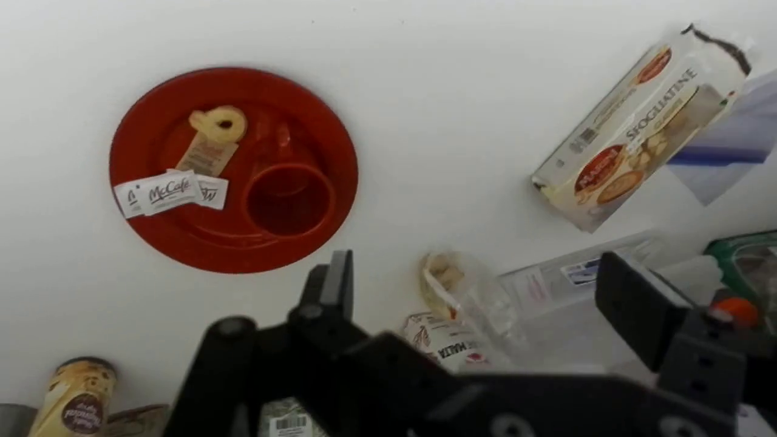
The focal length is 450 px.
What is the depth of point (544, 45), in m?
0.501
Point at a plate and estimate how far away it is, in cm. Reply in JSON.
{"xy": [243, 262], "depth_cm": 55.0}
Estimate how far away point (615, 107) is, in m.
0.538
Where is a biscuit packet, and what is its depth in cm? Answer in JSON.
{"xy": [643, 134], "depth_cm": 53.1}
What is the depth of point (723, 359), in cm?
9.3
